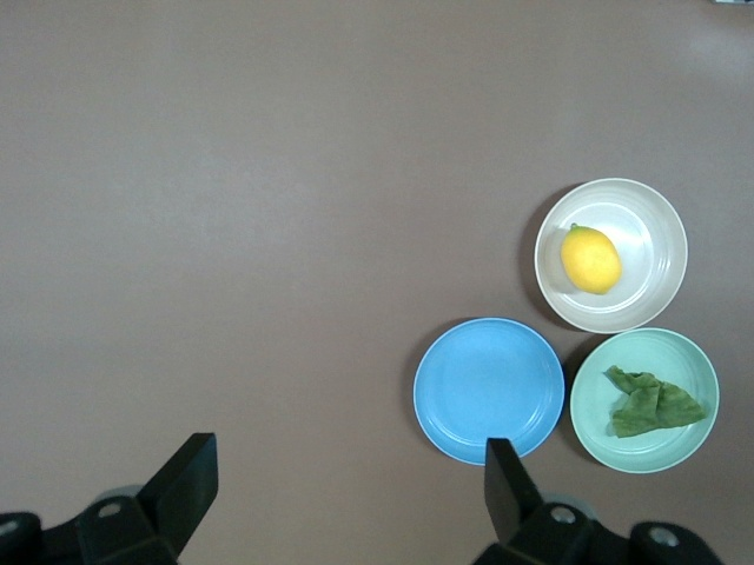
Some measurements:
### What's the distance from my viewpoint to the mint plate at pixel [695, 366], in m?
0.592m from the camera.

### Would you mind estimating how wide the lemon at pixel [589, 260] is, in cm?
Best guess: 8.1cm.

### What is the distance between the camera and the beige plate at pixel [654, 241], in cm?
Looks like 58.5cm.

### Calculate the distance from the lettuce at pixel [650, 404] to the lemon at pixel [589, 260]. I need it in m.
~0.215m

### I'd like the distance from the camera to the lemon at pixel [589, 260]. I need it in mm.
546mm.

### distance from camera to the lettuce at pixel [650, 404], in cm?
The depth is 58.9cm.

